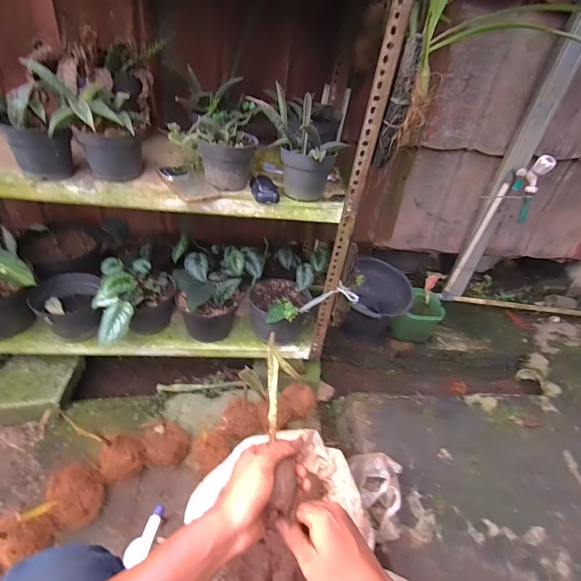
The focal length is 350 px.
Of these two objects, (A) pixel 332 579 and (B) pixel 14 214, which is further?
(B) pixel 14 214

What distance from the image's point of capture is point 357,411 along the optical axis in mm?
1066

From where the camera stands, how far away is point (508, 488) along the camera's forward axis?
93.6 centimetres

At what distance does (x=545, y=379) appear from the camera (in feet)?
4.212

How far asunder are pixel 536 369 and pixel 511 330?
172mm

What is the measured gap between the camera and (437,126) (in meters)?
1.144

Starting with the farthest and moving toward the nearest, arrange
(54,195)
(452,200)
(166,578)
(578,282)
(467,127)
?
(578,282), (452,200), (467,127), (54,195), (166,578)

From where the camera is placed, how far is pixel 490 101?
1084 mm

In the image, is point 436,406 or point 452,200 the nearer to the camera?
point 436,406

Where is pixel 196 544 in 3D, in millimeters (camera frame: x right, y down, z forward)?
(-95, 258, 353)

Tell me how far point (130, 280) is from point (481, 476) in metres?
1.083

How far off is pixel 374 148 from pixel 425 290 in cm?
81.1

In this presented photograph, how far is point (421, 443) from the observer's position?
39.36 inches

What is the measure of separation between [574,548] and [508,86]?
4.167 feet

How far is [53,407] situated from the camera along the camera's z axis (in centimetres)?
90.3

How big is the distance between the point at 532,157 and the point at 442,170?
26.6cm

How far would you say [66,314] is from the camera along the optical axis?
0.854 metres

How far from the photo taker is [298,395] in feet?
3.125

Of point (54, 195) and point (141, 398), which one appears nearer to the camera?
point (54, 195)

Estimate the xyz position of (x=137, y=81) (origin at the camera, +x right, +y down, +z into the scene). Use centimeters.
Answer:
(-34.5, -47.2, 78.3)

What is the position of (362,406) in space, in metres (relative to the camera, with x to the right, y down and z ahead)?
(0.224, 0.360, 1.076)

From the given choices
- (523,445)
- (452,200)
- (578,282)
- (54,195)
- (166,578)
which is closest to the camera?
(166,578)

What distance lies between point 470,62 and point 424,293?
0.759 metres
